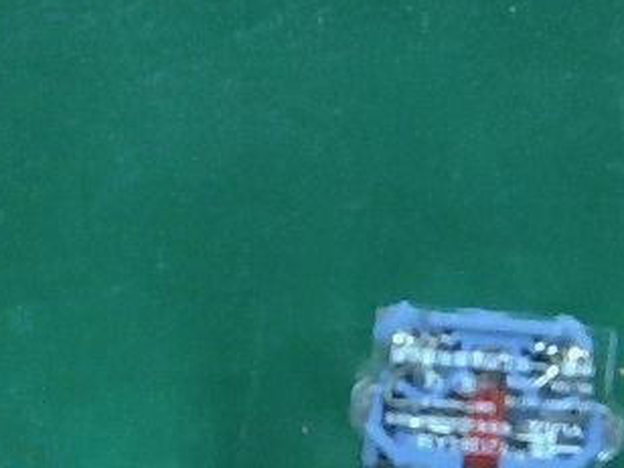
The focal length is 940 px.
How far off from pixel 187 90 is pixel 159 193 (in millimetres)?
16

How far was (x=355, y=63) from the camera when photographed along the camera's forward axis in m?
0.147

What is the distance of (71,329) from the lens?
150 mm

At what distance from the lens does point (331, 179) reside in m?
0.148

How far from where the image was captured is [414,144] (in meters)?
0.147

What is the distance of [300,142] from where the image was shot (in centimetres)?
14.8

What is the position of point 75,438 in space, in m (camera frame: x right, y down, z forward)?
(-0.038, 0.033, 0.150)

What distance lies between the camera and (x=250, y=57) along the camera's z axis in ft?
0.484

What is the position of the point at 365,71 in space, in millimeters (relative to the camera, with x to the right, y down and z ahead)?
(8, -25, 147)

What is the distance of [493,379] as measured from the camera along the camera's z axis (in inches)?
5.33

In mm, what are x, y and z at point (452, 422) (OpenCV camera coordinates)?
(20, 27, 134)

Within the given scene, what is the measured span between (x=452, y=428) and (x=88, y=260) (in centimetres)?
6.2

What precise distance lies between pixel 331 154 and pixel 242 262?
22 millimetres

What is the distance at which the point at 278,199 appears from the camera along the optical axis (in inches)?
5.83

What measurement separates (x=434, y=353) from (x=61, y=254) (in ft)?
0.197

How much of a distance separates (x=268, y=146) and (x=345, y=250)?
0.066ft

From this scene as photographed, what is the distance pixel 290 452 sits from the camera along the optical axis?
0.150 metres
